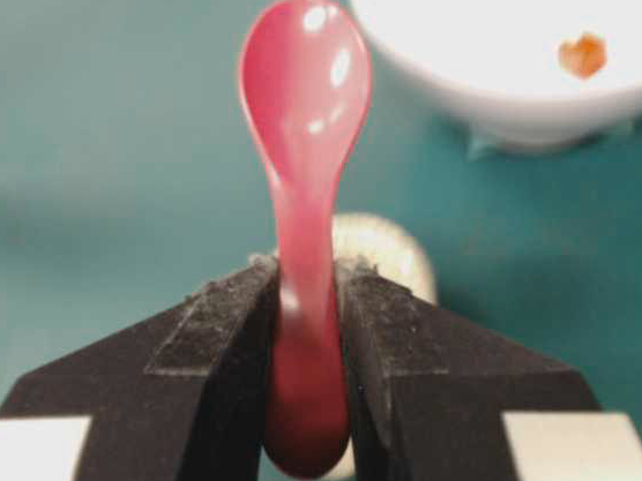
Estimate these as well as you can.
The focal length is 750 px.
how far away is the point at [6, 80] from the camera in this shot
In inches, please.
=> ~16.9 in.
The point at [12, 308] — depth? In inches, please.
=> ~12.5 in.
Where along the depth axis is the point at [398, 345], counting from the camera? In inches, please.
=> ~3.9 in.
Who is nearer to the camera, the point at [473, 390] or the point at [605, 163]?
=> The point at [473, 390].
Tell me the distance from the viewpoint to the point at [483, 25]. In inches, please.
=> ~13.5 in.
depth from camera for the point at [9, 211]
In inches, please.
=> ~14.0 in.
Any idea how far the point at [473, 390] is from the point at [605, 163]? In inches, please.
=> ~9.8 in.
